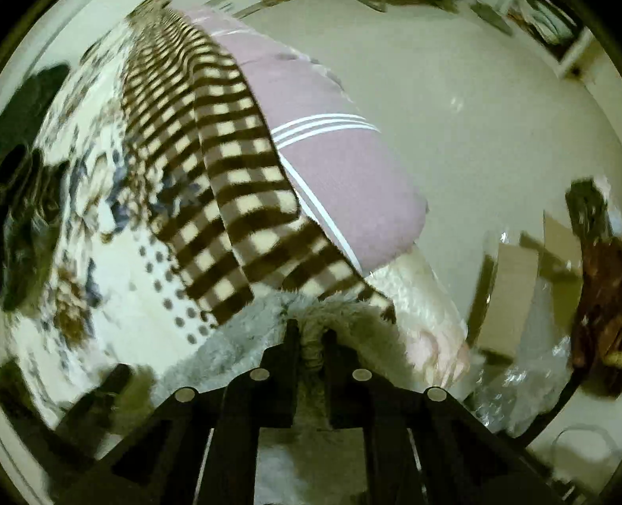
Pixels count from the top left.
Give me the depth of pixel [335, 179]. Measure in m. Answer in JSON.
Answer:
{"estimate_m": 0.221}
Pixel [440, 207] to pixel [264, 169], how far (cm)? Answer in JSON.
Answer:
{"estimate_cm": 57.8}
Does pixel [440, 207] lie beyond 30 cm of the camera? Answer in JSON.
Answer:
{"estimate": true}
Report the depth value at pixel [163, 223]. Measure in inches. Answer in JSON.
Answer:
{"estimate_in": 8.7}
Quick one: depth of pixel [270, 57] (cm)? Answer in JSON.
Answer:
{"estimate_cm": 25.5}
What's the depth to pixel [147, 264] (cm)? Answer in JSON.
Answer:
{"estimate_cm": 22.3}
